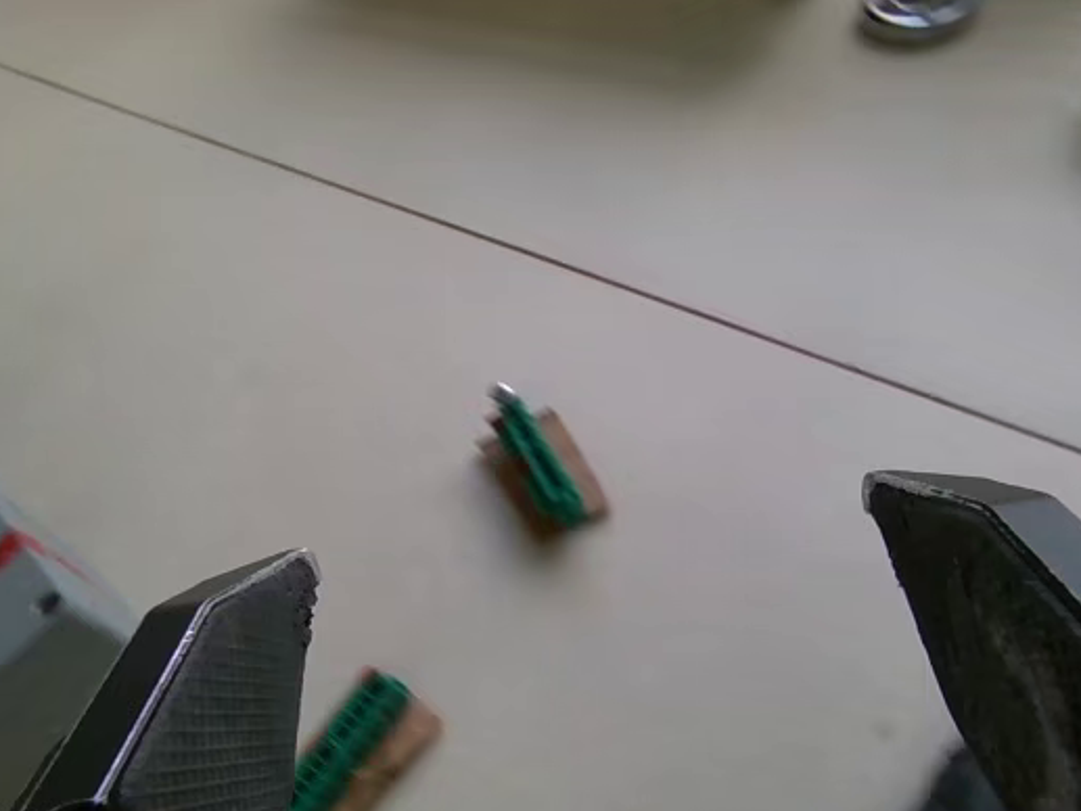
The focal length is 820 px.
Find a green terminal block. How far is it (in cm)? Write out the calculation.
Location: (555, 492)
Endpoints: (494, 393), (573, 525)
Size in the image = √((573 − 494)² + (525 − 393)²) = 154 px
Real size ≈ 4.8 cm
Distance = focal length × real size / size in the image = 820 × 4.8 / 154 = 25.6 cm
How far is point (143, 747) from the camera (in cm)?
6.3
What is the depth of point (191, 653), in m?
0.073
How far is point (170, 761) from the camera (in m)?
0.066
